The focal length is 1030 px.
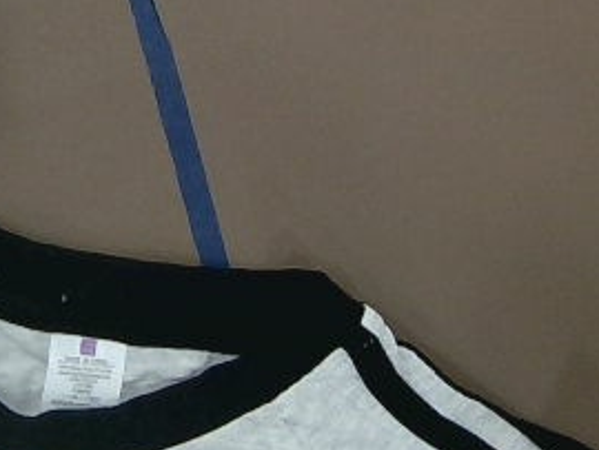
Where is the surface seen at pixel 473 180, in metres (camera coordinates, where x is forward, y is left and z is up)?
(0.382, -0.063, 0.017)

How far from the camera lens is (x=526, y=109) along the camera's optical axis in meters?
0.385

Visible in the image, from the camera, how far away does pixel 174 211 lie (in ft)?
1.142

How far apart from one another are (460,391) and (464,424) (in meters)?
0.012

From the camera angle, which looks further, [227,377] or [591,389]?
[591,389]

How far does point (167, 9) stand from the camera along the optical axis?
1.102ft

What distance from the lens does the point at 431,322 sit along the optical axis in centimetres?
38.6

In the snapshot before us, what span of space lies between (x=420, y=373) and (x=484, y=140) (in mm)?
87

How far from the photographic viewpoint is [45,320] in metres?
0.336

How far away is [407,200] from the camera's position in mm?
375

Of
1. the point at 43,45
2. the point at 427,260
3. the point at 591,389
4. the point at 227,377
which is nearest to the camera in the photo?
the point at 43,45

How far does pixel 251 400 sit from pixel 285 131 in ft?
0.305

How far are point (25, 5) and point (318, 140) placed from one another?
4.37 inches

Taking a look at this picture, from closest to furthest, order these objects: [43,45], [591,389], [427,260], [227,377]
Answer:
[43,45], [227,377], [427,260], [591,389]

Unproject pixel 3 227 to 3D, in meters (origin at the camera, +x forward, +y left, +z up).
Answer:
(0.330, 0.097, -0.001)

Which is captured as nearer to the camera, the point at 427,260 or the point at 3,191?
the point at 3,191

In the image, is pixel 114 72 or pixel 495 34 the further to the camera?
pixel 495 34

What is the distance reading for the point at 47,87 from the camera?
32.7 cm

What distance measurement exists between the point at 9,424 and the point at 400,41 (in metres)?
0.187

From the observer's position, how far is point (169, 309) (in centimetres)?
34.9

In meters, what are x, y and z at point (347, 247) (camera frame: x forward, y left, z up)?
(0.370, -0.017, -0.008)

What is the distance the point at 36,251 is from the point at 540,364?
7.61 inches

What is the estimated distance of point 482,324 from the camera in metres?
0.392
